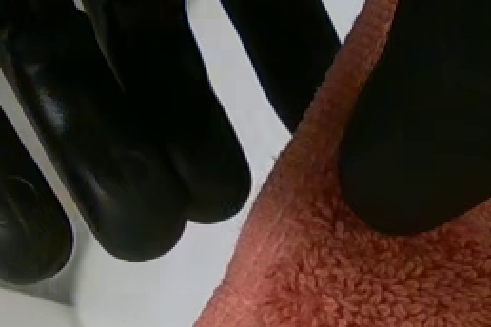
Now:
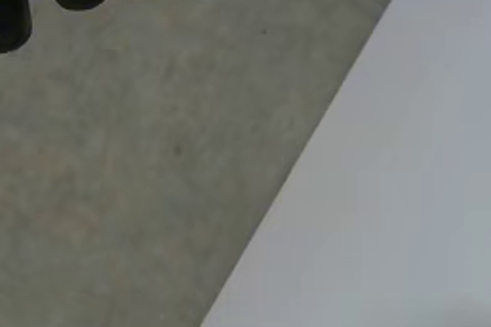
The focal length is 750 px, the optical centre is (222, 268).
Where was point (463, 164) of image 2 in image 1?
out of view
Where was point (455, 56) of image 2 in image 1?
out of view
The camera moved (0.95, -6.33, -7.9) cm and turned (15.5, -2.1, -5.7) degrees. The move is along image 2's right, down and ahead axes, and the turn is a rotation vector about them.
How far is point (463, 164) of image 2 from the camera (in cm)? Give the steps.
Match in image 1: out of view, so can't triangulate
Depth by eye ~ 44.2 cm
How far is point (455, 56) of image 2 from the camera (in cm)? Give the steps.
Match in image 1: out of view, so can't triangulate
Depth by eye ~ 51.7 cm
